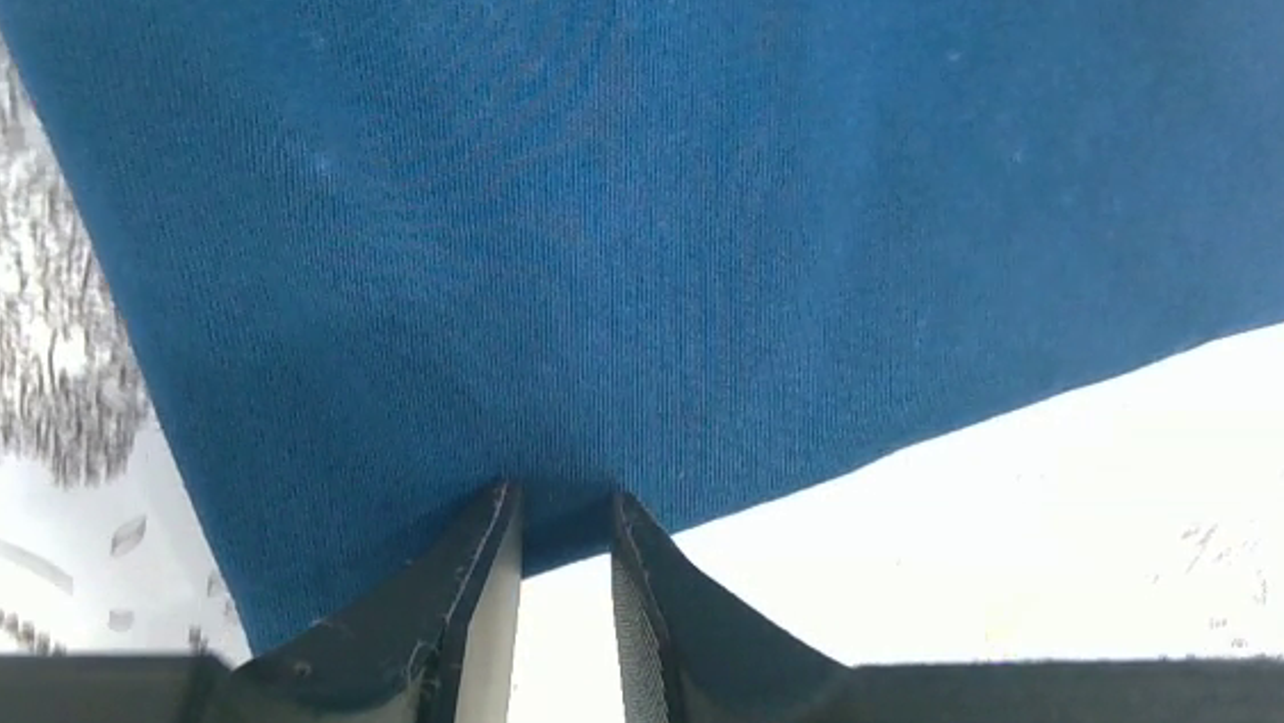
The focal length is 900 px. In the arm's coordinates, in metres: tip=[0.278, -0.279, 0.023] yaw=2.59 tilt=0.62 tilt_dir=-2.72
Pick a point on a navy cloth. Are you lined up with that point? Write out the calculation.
Navy cloth: pixel (692, 176)
Where the gripper would land if lowered vertically: (547, 495)
Error right in the image ≈ 0.026 m
Error up in the image ≈ 0.053 m
Image right, in the arm's axes = (cos(yaw), sin(yaw)) = (cos(2.59), sin(2.59)) = (-0.852, 0.524)
Image up, in the arm's axes = (-sin(yaw), cos(yaw)) = (-0.524, -0.852)
Move = error right · image right + error up · image up = 0.026 · (-0.852, 0.524) + 0.053 · (-0.524, -0.852) = (-0.050, -0.032) m
Goal = tip + move = (0.278, -0.279) + (-0.050, -0.032) = (0.228, -0.311) m
Distance to move = √((-0.050)² + (-0.032)²) = 0.059 m
Lined up (within 0.02 m)? 0.059 ≥ 0.02, so no
